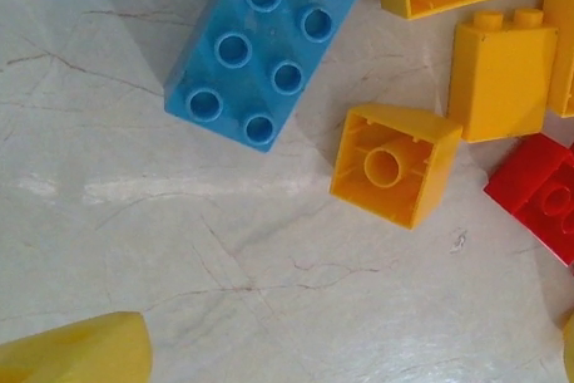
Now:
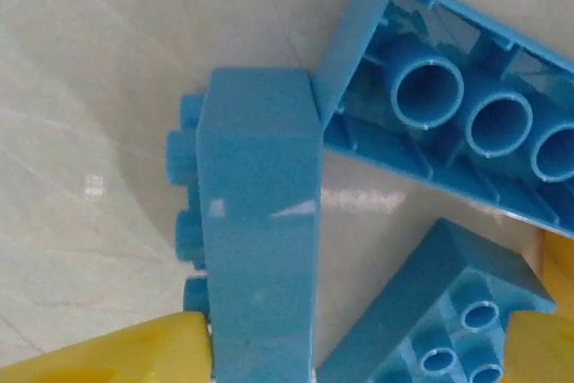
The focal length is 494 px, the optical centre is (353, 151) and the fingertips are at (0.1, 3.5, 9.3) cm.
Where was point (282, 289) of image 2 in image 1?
out of view
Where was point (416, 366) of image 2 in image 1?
[242, 2]
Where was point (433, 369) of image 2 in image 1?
[260, 3]
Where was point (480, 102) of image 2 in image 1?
out of view
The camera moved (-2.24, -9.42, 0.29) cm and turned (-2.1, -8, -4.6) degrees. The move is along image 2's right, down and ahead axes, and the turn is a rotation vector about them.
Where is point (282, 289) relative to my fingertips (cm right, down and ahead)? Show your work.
In image 1: out of view, so can't triangulate
Depth by eye ≈ 8.8 cm
Right of the camera = (x − centre x) × depth / focal length = (282 − 353) × 8.8 / 494 = -1.3 cm
Down from the camera = (y − centre y) × depth / focal length = (289 − 151) × 8.8 / 494 = 2.5 cm
Offset = (right, down, depth) − fingertips = (-1.3, 2.5, 8.8) − (0.1, 3.5, 9.3) = (-1.4, -1.0, -0.5) cm
Would closing now pinch that exact spot? maybe
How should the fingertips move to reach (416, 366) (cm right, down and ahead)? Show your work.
In image 1: (242, 2)
Lens distortion: small
Corrected for the turn = (242, 2) rotated by (2.1, 8, 4.6) degrees = (325, -20)
Shift in y = -20 − 366 = -386 px
Pixels from centre = -20 − 151 = -171 px
Depth = (focal length × move down − pixels from centre × move ahead) / shift = (494 × (-9.42) − (-171) × 0.29) / (-386) = (-4653.48 − (-49.59)) / (-386) = -4603.89 / (-386) = 11.9 cm
Right of the camera = (x − centre x) × depth / focal length = (416 − 353) × 11.9 / 494 = 1.5 cm
Down from the camera = (y − centre y) × depth / focal length = (366 − 151) × 11.9 / 494 = 5.2 cm
Offset = (right, down, depth) − fingertips = (1.5, 5.2, 11.9) − (0.1, 3.5, 9.3) = (1.4, 1.7, 2.6) cm
Would closing now pinch that exact spot? no
